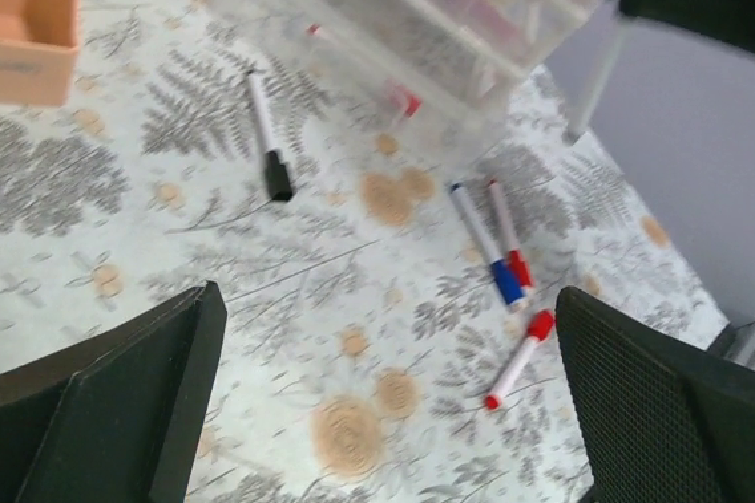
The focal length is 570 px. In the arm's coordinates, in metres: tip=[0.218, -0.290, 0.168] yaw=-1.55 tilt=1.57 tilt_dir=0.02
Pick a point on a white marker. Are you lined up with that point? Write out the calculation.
White marker: at (277, 175)
Going straight down, the gripper lands at: (192, 454)
Offset right in the image ~ 0.011 m
Offset up in the image ~ 0.167 m
Image right, in the arm's axes = (cos(yaw), sin(yaw)) = (cos(-1.55), sin(-1.55)) = (0.021, -1.000)
Image up, in the arm's axes = (-sin(yaw), cos(yaw)) = (1.000, 0.021)
Move = offset right * image right + offset up * image up = 0.011 * (0.021, -1.000) + 0.167 * (1.000, 0.021) = (0.167, -0.007) m
New position = tip + move = (0.218, -0.290) + (0.167, -0.007) = (0.385, -0.297) m
Distance to move = sqrt(0.167**2 + (-0.007)**2) = 0.167 m
Lined up (within 0.02 m)? 0.167 >= 0.02, so no
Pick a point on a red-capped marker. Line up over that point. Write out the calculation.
Red-capped marker: at (496, 401)
Going straight down, the gripper lands at: (192, 454)
Offset right in the image ~ 0.176 m
Offset up in the image ~ 0.061 m
Image right, in the arm's axes = (cos(yaw), sin(yaw)) = (cos(-1.55), sin(-1.55)) = (0.021, -1.000)
Image up, in the arm's axes = (-sin(yaw), cos(yaw)) = (1.000, 0.021)
Move = offset right * image right + offset up * image up = 0.176 * (0.021, -1.000) + 0.061 * (1.000, 0.021) = (0.065, -0.175) m
New position = tip + move = (0.218, -0.290) + (0.065, -0.175) = (0.283, -0.465) m
Distance to move = sqrt(0.065**2 + (-0.175)**2) = 0.187 m
Lined up already (within 0.02 m)? 0.187 >= 0.02, so no
